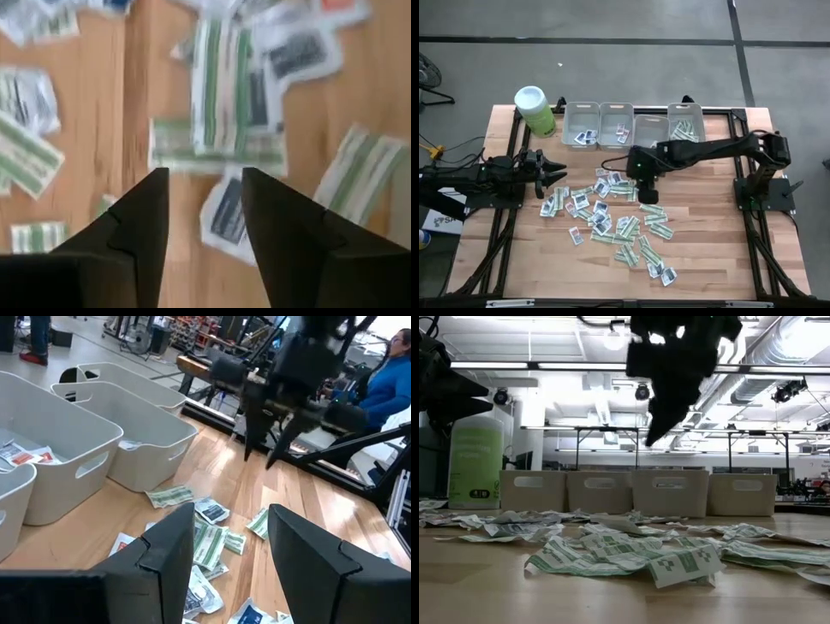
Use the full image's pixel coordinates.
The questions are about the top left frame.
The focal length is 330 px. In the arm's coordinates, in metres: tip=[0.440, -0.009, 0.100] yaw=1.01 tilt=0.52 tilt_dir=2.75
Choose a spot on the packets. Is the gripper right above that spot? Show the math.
Packets: pixel (218, 91)
Where the gripper would land: (208, 179)
Offset right in the image ≈ 0.007 m
Offset up in the image ≈ 0.055 m
Image right, in the arm's axes = (cos(yaw), sin(yaw)) = (cos(1.01), sin(1.01)) = (0.532, 0.847)
Image up, in the arm's axes = (-sin(yaw), cos(yaw)) = (-0.847, 0.532)
Move = offset right × image right + offset up × image up = 0.007 × (0.532, 0.847) + 0.055 × (-0.847, 0.532) = (-0.043, 0.035) m
Goal = tip + move = (0.440, -0.009) + (-0.043, 0.035) = (0.397, 0.026) m
Length of the move = √((-0.043)² + 0.035²) = 0.055 m
Lined up (within 0.02 m)? 0.055 ≥ 0.02, so no
